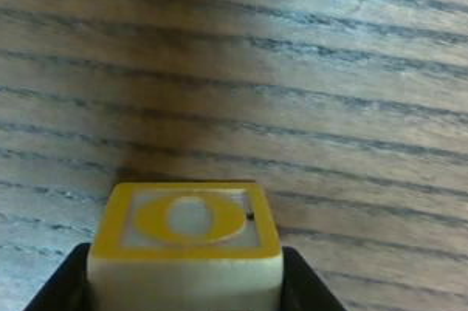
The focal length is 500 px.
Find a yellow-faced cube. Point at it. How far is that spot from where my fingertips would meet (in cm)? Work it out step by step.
Where the fingertips would meet: pixel (200, 273), depth ≈ 9.5 cm
Yellow-faced cube: pixel (183, 269), depth ≈ 7.5 cm
Forward = object depth - fingertip depth = 7.5 - 9.5 = -2.0 cm
Right of the fingertips ≈ -0.2 cm
Down from the fingertips ≈ -0.8 cm
Total distance = √(forward² + right² + down²) = √((-2.0)² + (-0.2)² + (-0.8)²) = 2.2 cm
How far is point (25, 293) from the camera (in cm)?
10.9
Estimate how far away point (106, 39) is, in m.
0.100
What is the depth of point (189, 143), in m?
0.104
